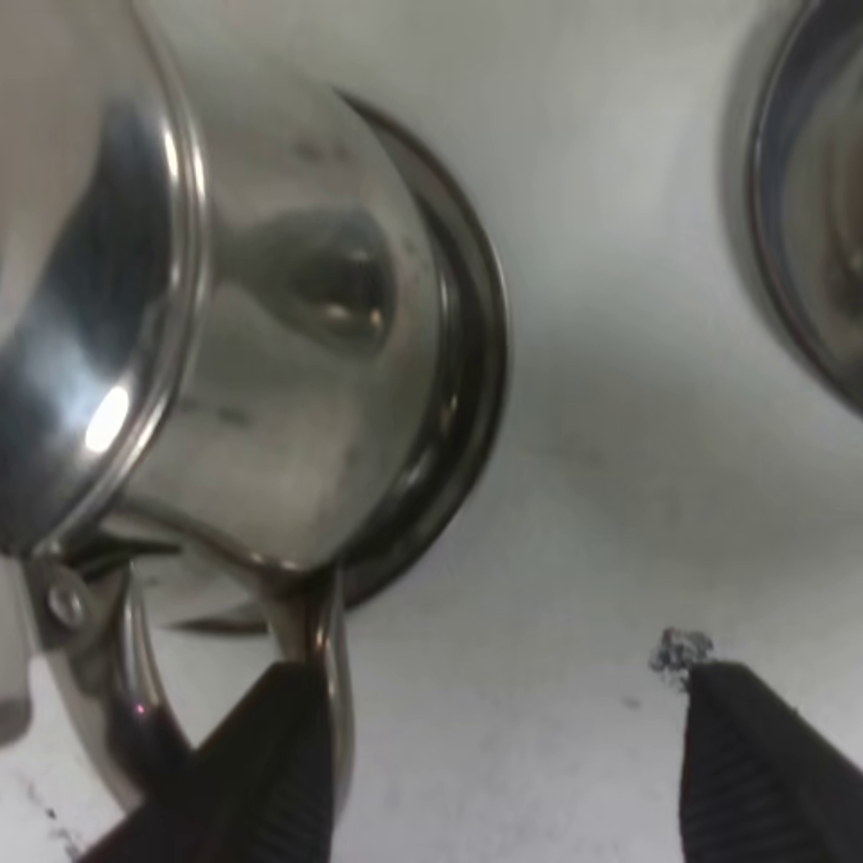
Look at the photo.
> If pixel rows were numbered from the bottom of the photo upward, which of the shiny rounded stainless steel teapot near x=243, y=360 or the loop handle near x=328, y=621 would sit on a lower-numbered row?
the loop handle
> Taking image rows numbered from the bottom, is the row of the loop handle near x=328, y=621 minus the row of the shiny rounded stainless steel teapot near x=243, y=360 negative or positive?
negative
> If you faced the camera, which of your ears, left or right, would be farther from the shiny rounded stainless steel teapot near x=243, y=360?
left
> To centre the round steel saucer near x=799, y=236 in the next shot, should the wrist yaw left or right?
right
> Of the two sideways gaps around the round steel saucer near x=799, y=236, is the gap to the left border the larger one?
yes
